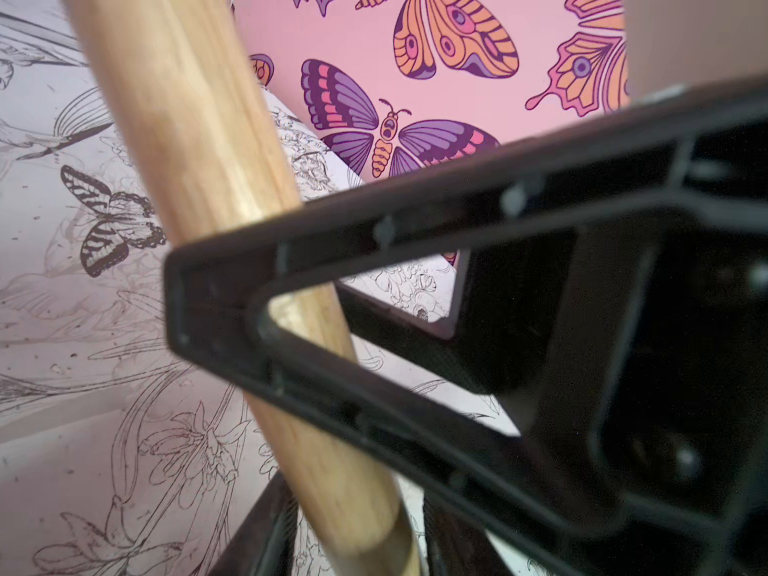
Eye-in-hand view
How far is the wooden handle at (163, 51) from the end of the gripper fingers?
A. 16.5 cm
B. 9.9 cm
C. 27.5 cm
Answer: B.
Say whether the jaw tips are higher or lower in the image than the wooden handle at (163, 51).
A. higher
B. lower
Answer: B.
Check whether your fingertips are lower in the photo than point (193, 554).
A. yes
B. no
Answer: B.
